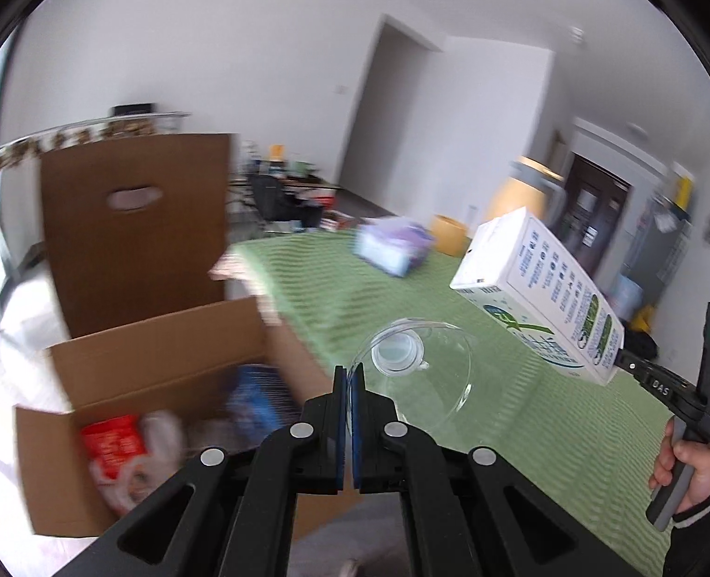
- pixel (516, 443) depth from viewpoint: 23.5 centimetres
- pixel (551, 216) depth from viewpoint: 53.2 centimetres
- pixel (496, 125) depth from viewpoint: 238.0 centimetres
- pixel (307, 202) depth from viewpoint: 166.2 centimetres
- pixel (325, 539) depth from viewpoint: 22.9 centimetres
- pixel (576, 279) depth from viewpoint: 18.4 centimetres
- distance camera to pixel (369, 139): 364.9 centimetres
